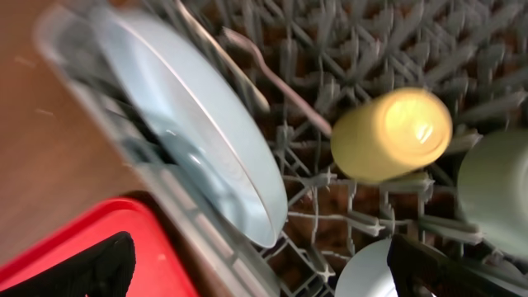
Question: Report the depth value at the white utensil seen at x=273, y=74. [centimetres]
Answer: 28.6

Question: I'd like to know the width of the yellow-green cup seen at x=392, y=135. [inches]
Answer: 2.3

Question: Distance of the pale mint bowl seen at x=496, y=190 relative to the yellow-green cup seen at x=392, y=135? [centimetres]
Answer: 10.6

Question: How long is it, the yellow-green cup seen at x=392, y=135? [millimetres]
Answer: 104

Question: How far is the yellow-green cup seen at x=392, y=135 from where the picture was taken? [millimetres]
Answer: 187

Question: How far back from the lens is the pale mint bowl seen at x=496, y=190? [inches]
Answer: 8.3

